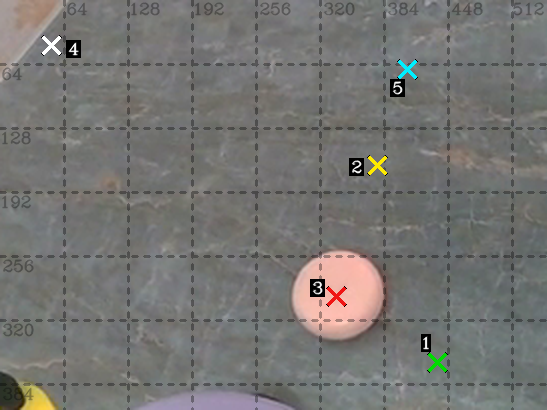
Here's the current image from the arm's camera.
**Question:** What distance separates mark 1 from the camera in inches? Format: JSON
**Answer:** {"value_in": 15.9}

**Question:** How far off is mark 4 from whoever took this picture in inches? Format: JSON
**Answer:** {"value_in": 25.6}

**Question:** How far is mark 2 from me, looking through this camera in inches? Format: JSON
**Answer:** {"value_in": 18.6}

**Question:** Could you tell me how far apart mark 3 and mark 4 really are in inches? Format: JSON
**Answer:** {"value_in": 14.5}

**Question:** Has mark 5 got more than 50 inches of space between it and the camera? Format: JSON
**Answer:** {"value": false}

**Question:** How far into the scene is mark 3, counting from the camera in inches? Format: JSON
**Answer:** {"value_in": 16.5}

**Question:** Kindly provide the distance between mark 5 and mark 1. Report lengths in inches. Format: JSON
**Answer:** {"value_in": 7.5}

